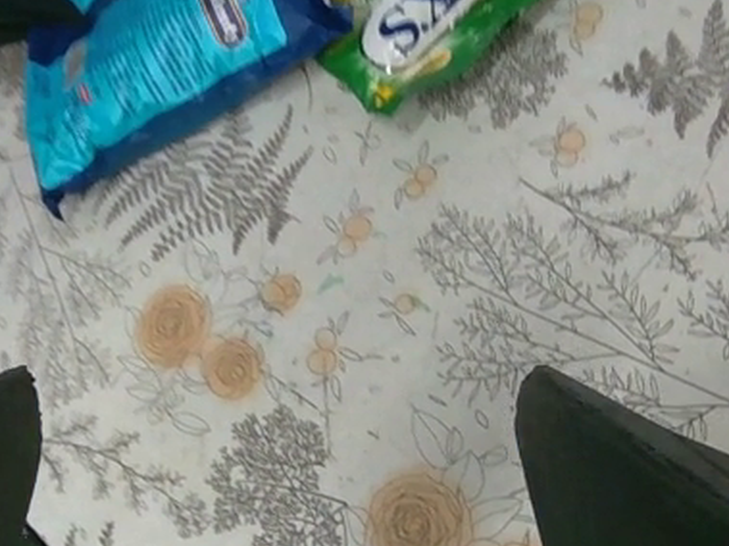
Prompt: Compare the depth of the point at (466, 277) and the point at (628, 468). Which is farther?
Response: The point at (466, 277).

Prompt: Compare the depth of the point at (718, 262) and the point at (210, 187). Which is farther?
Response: The point at (210, 187).

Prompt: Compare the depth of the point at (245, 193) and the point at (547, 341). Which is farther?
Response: The point at (245, 193).

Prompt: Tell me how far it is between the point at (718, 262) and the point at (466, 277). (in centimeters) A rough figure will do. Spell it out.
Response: Nine centimetres.

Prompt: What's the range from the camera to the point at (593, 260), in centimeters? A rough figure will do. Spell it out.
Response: Thirty-two centimetres.

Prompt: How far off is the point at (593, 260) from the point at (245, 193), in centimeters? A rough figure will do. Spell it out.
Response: Sixteen centimetres.

